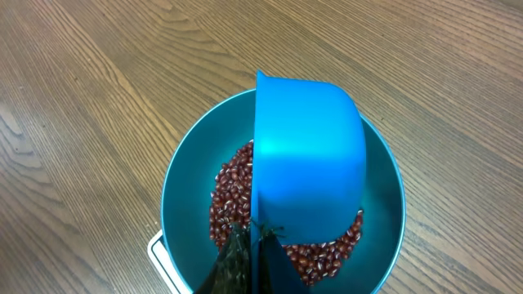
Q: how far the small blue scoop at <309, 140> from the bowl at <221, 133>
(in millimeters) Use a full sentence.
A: The real-world distance between the small blue scoop at <309, 140> and the bowl at <221, 133> is approximately 145 mm.
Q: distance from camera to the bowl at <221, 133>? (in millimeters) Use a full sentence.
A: Measured from the camera, the bowl at <221, 133> is 235 mm away.
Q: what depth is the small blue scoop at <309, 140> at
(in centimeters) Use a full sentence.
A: The small blue scoop at <309, 140> lies at roughly 10.0 cm from the camera.
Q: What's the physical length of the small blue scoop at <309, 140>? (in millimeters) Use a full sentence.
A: The overall length of the small blue scoop at <309, 140> works out to 70 mm.
